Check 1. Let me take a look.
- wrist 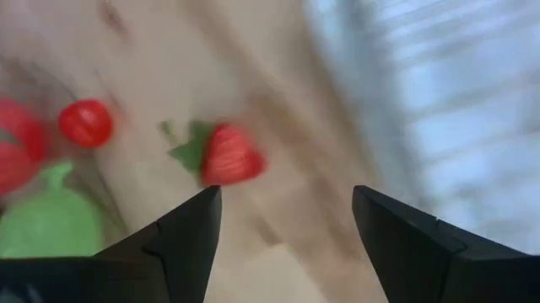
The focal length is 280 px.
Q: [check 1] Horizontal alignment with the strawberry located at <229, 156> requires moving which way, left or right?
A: Left.
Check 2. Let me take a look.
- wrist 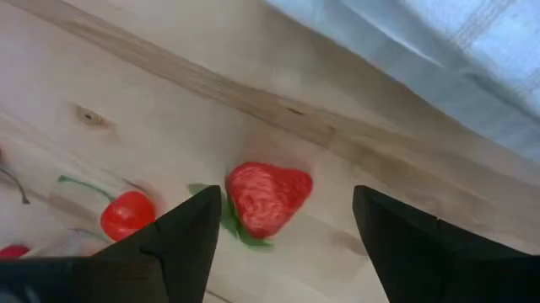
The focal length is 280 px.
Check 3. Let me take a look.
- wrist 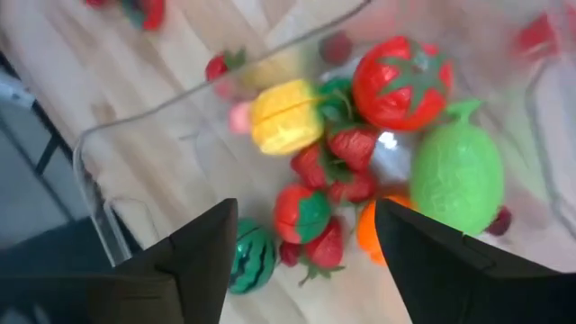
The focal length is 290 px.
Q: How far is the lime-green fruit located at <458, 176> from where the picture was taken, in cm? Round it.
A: 16 cm.
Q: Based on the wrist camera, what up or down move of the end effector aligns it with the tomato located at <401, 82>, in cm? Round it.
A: 4 cm up.
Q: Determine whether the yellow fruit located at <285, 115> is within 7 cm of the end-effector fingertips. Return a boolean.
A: False
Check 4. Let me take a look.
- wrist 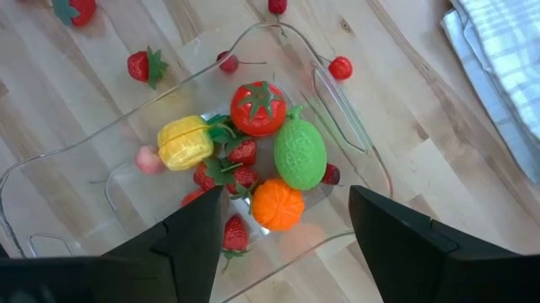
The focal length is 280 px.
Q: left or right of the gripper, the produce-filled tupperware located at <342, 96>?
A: Right.
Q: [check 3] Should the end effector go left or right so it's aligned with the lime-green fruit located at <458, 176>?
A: Right.
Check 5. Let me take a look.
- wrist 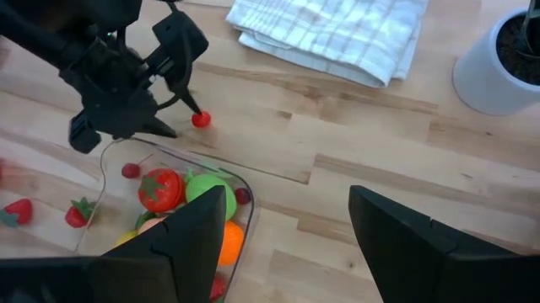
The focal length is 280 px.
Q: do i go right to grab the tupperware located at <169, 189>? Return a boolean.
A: False
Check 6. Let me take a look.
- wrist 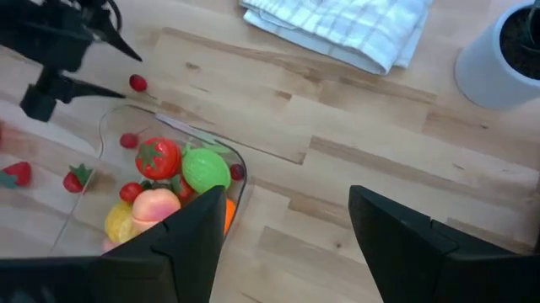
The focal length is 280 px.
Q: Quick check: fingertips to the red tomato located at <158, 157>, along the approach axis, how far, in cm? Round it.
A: 21 cm.
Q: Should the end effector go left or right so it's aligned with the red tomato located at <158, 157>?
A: Left.
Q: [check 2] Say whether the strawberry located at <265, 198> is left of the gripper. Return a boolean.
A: True
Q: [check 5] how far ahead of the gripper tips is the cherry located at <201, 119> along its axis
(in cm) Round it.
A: 26 cm.
